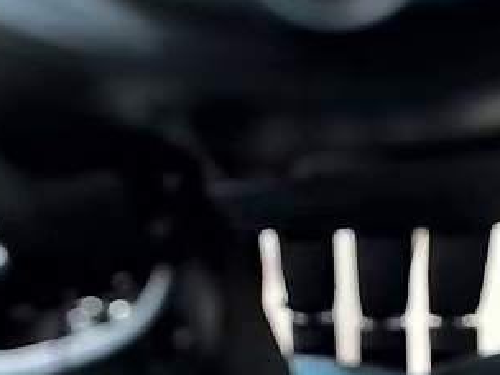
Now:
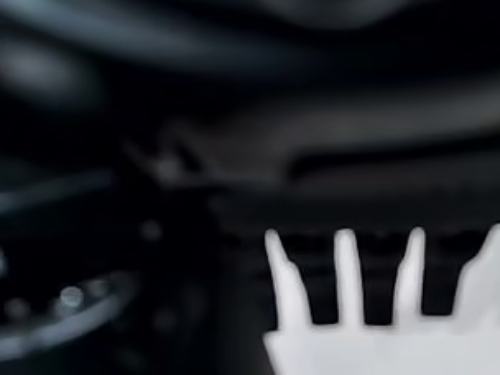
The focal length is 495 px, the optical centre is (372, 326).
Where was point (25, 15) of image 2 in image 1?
on the gripper
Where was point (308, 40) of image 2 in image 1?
on the gripper
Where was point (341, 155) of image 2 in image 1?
on the gripper
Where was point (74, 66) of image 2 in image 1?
on the gripper
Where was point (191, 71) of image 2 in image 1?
on the gripper
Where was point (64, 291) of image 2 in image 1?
on the gripper
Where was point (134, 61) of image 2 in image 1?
on the gripper
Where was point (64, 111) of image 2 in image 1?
on the gripper
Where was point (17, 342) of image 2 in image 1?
on the gripper
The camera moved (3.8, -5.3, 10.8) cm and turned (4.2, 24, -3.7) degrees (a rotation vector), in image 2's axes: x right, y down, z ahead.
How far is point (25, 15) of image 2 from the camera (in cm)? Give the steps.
In image 1: it moves with the camera, so can't triangulate
Depth ≈ 4.4 cm
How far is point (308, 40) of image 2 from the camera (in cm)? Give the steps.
In image 1: it moves with the camera, so can't triangulate
Depth ≈ 4.6 cm
